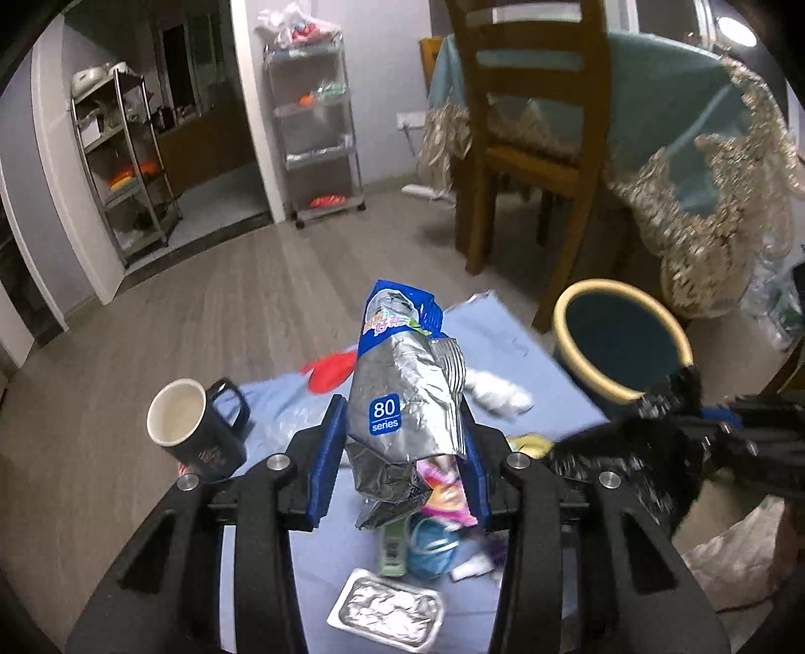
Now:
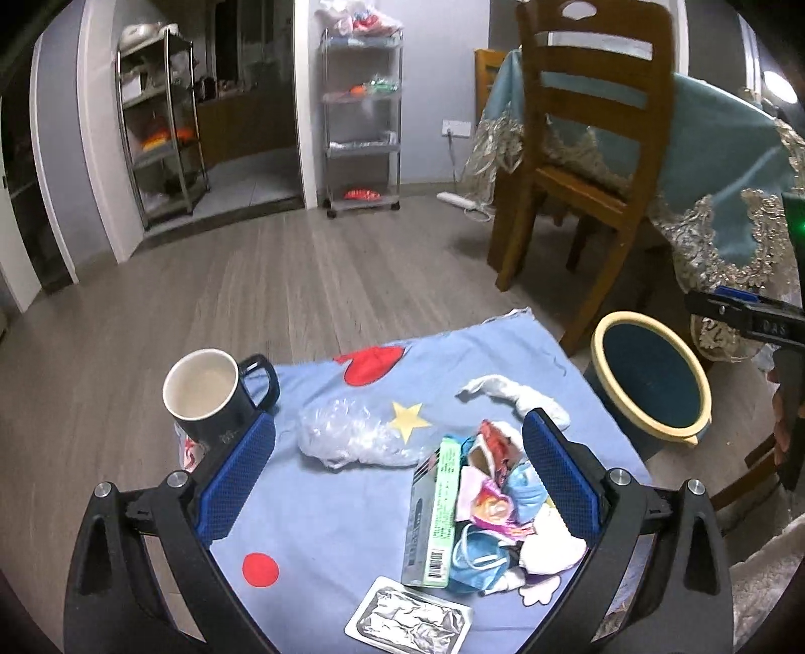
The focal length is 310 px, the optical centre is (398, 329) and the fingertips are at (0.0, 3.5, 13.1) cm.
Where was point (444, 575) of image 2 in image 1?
[401, 563]
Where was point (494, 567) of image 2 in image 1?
[445, 550]
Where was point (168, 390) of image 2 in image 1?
[151, 420]
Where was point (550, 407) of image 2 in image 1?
[507, 391]
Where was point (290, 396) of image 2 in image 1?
[261, 411]
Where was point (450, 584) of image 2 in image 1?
[410, 571]
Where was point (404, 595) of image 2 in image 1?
[378, 584]
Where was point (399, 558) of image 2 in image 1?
[371, 550]
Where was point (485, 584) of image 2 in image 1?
[440, 567]
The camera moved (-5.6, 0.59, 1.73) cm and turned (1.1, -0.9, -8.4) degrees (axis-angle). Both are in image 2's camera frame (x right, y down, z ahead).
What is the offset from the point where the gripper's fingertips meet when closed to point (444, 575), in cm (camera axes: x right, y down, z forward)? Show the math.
Match in image 1: (401, 563)
Lens distortion: too large to triangulate
Depth by eye ~ 17.0 cm
Right of the camera ~ 3.3 cm
Down from the camera ~ 17.8 cm
From the fingertips = (right, down, depth) - fingertips = (3.3, 17.8, 17.0) - (0.0, 3.5, 13.1) = (3.3, 14.3, 3.9) cm
Between the fingers? no
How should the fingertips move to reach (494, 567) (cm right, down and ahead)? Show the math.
Match in image 1: (445, 550)
Lens distortion: too large to triangulate
Depth by eye ~ 17.2 cm
Right of the camera ~ 7.1 cm
Down from the camera ~ 17.7 cm
From the fingertips = (right, down, depth) - fingertips = (7.1, 17.7, 17.2) - (0.0, 3.5, 13.1) = (7.1, 14.2, 4.1) cm
Between the fingers? no
